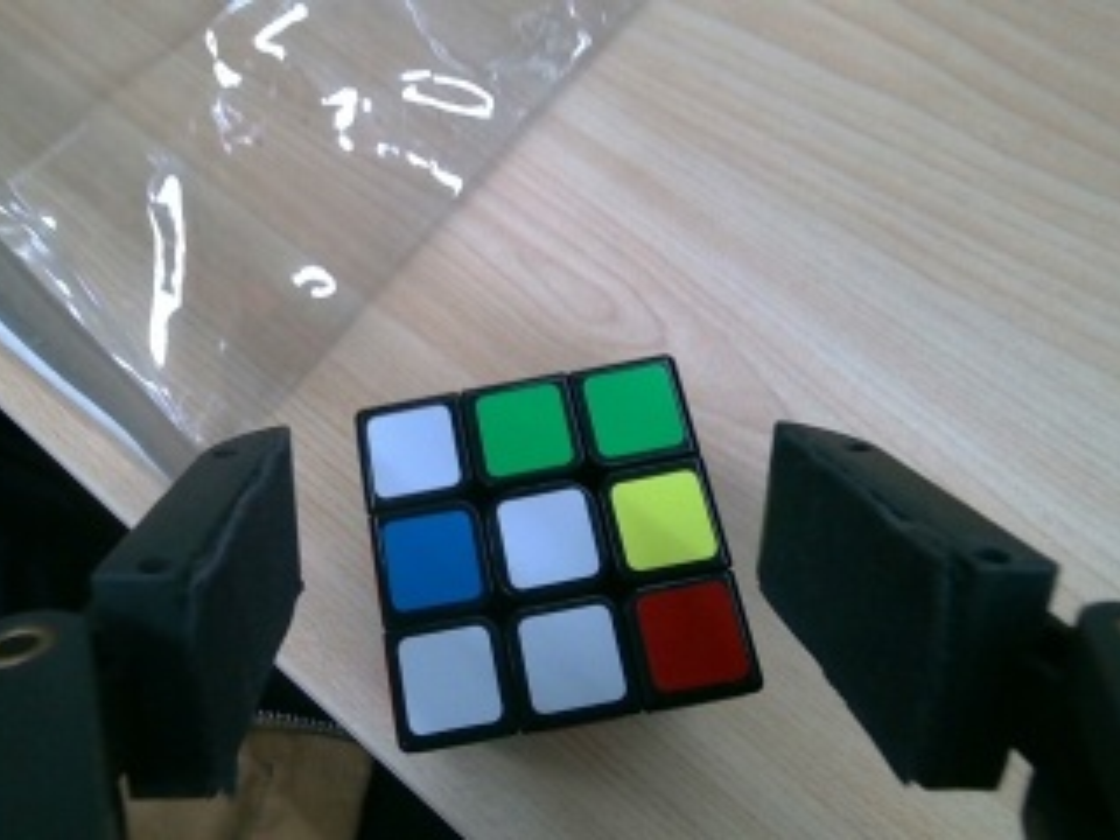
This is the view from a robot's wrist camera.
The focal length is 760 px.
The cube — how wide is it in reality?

About 61 mm.

